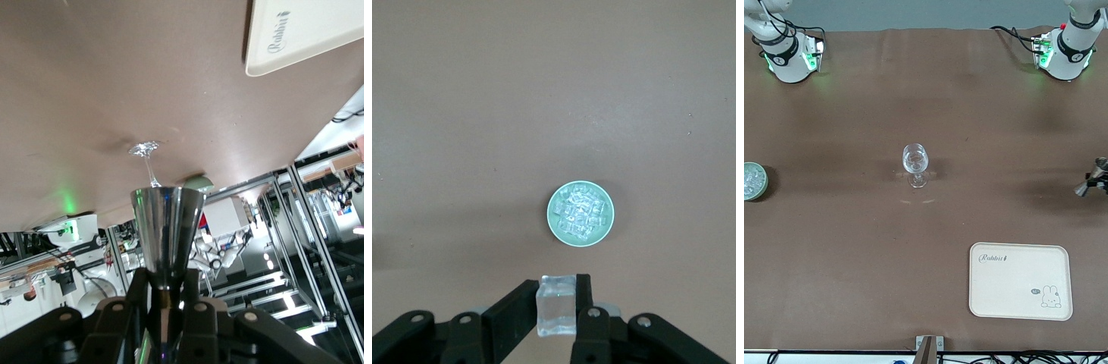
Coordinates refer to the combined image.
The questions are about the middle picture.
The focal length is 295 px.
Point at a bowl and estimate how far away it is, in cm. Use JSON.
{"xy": [558, 225], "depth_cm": 59.7}
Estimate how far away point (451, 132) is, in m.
0.62
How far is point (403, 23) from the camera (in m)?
0.60
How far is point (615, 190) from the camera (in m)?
0.64
